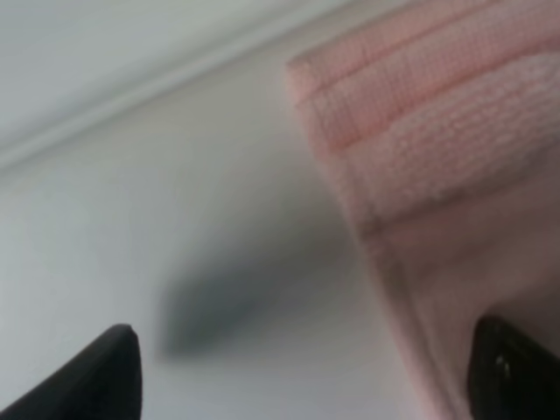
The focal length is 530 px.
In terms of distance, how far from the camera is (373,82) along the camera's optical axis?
0.380 feet

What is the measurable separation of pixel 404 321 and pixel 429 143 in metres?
0.043

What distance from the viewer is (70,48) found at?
11.4 centimetres

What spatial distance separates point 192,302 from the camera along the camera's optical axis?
128 millimetres

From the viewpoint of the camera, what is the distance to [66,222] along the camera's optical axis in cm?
12.3

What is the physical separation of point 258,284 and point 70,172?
5.0 centimetres

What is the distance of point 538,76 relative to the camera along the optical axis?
0.116m

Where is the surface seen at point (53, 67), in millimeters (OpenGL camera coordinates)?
(-48, 30, -115)

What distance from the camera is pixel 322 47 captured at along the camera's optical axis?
11.5 cm

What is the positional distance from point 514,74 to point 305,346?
0.257 ft

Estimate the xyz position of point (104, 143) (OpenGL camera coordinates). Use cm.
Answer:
(-3.9, 1.4, -11.9)

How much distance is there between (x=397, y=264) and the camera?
0.124m

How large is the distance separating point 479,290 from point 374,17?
66mm

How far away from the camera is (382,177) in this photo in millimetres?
119
